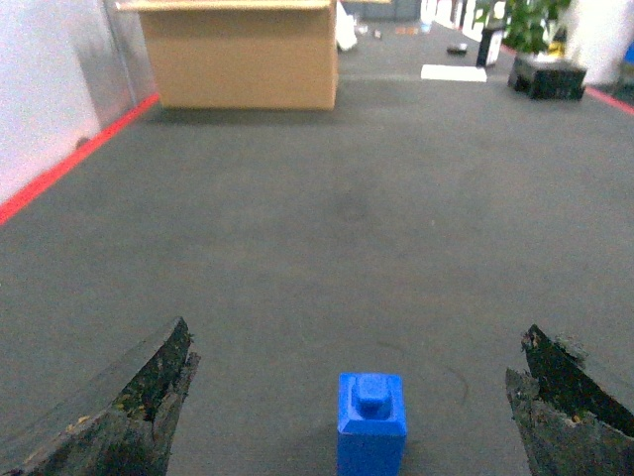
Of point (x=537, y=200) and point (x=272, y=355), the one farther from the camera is point (x=537, y=200).
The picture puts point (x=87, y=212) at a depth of 25.1 in.
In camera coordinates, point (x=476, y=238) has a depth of 22.3 in.
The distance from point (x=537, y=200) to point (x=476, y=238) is 6.9 in.
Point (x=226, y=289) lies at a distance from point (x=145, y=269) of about 4.8 in.
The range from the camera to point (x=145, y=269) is 20.4 in.
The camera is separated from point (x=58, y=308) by 18.1 in.
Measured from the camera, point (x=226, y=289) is 19.0 in away.
